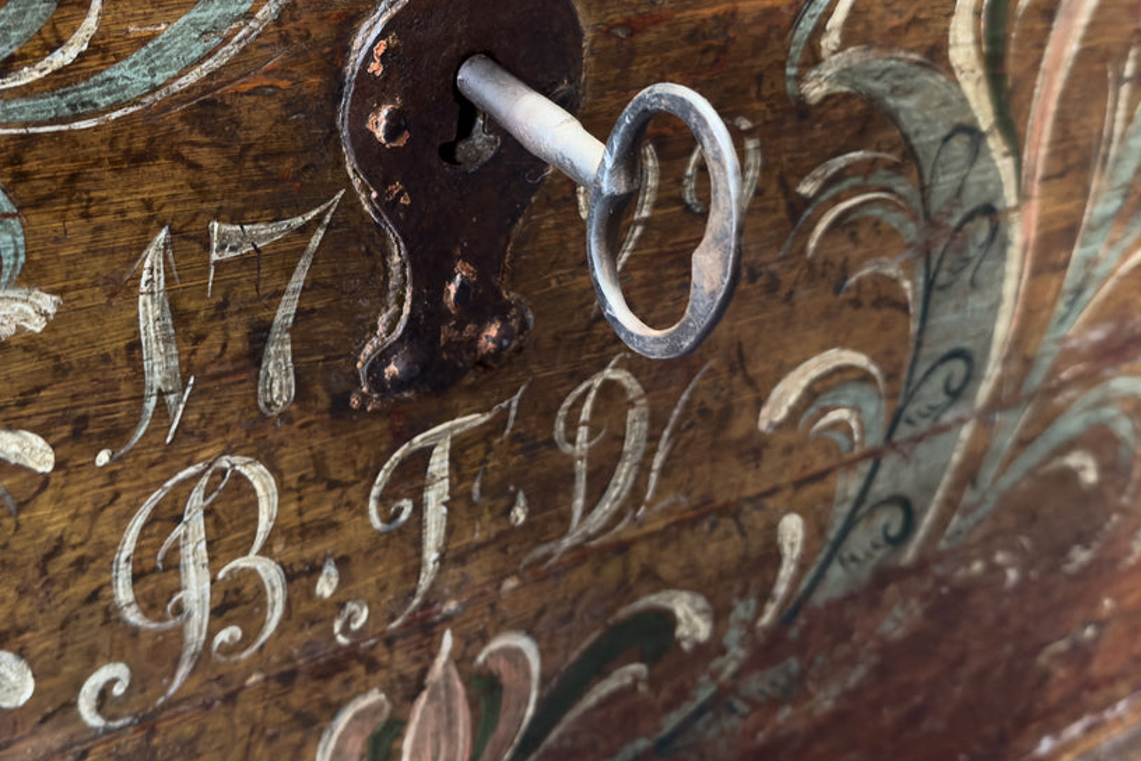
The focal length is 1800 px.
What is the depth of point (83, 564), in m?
0.427
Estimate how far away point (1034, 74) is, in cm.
55.2
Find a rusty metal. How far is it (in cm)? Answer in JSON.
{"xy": [442, 133], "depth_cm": 43.7}
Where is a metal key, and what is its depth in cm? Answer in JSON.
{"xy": [621, 185], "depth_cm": 37.2}
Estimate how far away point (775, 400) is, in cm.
54.6
